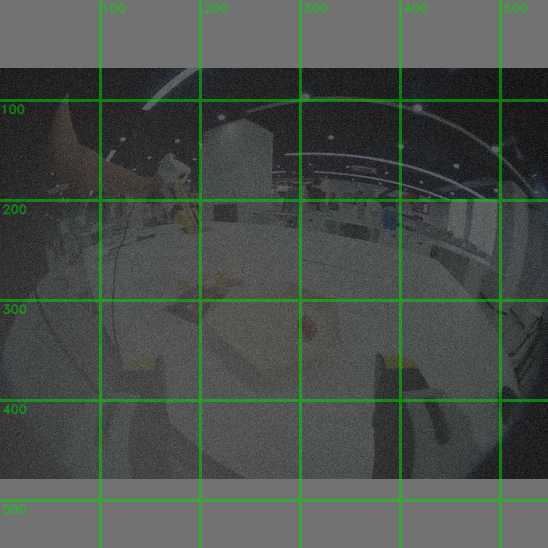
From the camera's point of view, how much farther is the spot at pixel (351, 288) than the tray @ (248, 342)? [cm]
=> approximately 17.4 cm
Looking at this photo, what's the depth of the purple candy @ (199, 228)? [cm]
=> approximately 39.9 cm
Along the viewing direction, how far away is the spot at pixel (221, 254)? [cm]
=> approximately 65.4 cm
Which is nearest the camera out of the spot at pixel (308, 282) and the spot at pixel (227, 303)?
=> the spot at pixel (227, 303)
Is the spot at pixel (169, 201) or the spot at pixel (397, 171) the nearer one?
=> the spot at pixel (169, 201)
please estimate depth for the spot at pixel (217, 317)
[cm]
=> approximately 26.6 cm
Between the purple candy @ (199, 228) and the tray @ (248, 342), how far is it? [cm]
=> approximately 29.6 cm
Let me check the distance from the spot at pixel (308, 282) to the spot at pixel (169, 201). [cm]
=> approximately 40.1 cm
